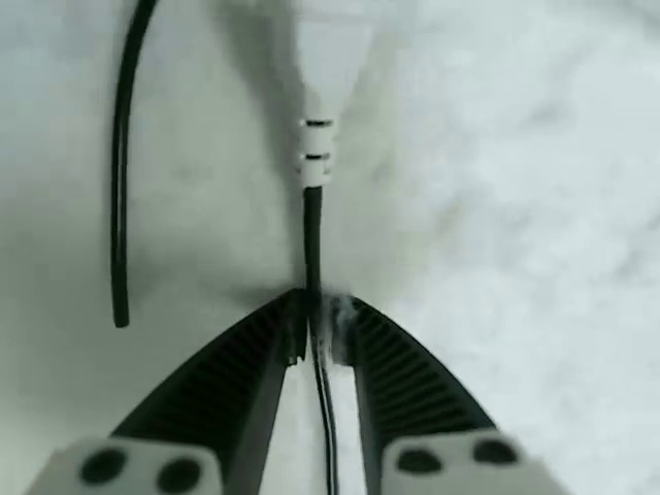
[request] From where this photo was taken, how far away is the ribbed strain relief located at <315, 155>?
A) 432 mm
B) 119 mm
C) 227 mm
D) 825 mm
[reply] B) 119 mm
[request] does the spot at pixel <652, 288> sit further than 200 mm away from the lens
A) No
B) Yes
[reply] A) No
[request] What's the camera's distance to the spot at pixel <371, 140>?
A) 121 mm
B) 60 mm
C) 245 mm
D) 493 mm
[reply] A) 121 mm
